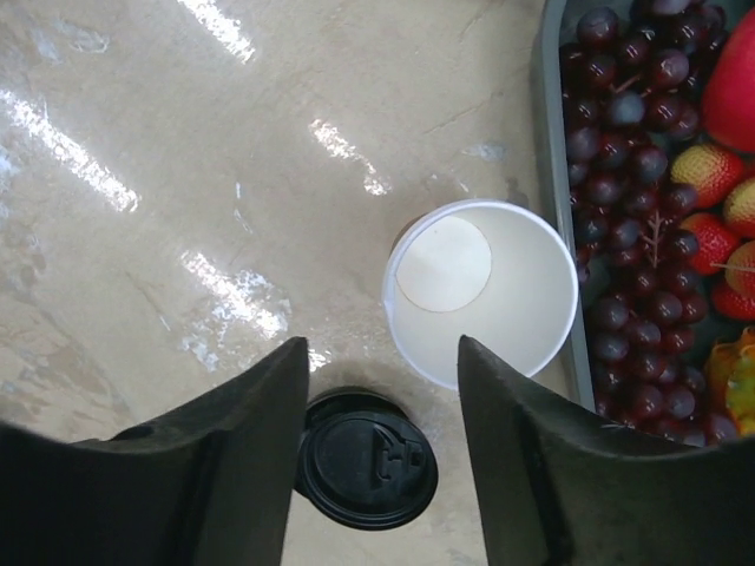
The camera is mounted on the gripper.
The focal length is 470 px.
Moving forward 20 millimetres along where it's aimed, does the hand stay short of the black lid at pixel column 366, row 460? True or false?
True
In this wrist-cam shot, is the black lid at pixel column 366, row 460 on the left or the right side of the fingers?
Left
